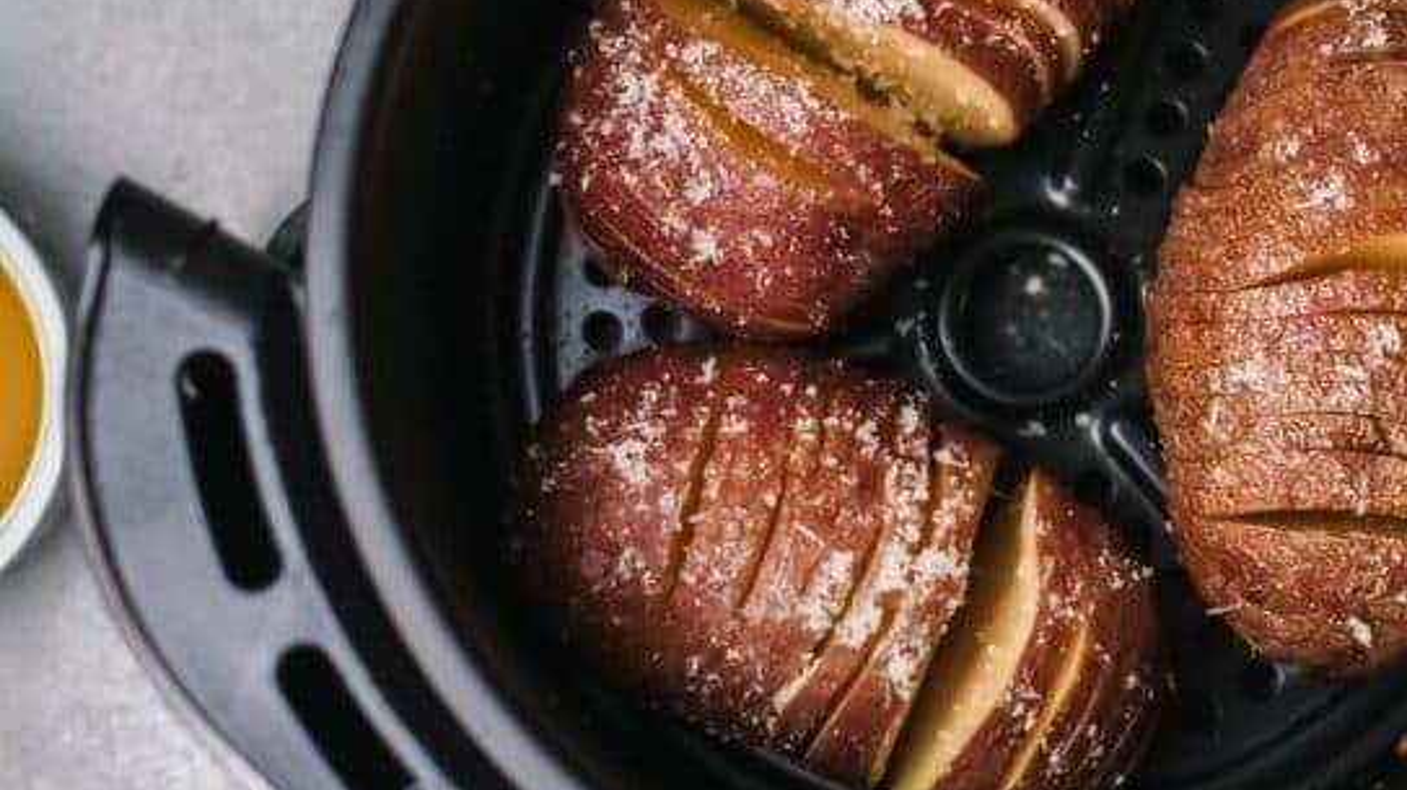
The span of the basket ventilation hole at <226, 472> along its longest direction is 0.034 m.
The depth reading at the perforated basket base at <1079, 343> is 0.679 m.
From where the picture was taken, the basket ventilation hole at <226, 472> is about 0.589 m away.
